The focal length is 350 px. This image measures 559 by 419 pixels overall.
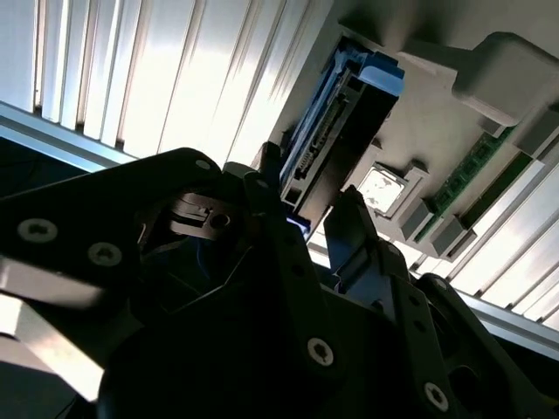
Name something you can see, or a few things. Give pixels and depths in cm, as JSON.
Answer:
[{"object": "tray", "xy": [437, 114], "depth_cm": 27.7}, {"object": "disk", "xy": [345, 122], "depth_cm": 14.1}]

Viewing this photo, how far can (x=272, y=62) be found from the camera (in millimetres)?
279

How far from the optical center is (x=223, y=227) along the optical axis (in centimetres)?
11.1

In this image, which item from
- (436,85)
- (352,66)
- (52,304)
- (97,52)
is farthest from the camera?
(97,52)

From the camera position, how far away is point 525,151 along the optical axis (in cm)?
27.0

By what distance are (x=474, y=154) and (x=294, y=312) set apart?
10.65 inches

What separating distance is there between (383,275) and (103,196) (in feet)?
0.264

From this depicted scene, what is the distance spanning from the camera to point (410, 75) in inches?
10.43

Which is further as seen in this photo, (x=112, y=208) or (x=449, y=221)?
(x=449, y=221)

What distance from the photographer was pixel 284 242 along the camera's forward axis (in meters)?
0.089

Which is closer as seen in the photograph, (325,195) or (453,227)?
(325,195)

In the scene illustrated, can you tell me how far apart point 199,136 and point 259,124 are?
2.27 inches

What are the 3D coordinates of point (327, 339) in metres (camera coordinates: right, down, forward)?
(0.010, 0.026, 0.068)

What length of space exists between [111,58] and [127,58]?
15mm

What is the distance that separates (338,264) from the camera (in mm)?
135

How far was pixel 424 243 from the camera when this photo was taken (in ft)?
1.101

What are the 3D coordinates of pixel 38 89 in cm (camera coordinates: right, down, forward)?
(-21.7, -10.7, 31.0)

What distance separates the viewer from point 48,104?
31.5 centimetres
